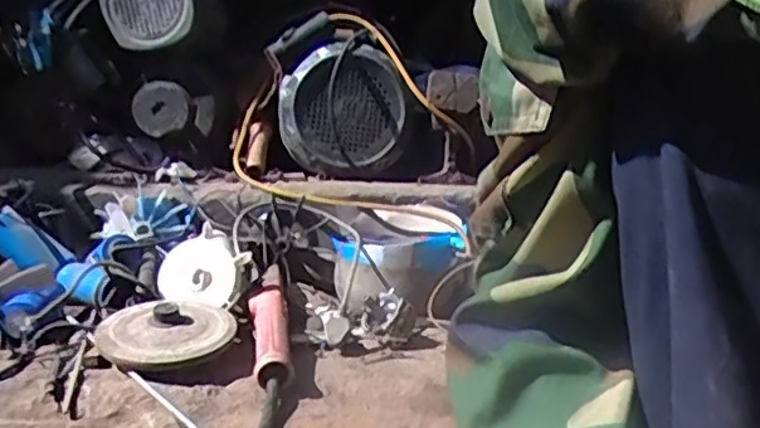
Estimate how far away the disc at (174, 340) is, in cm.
78.0
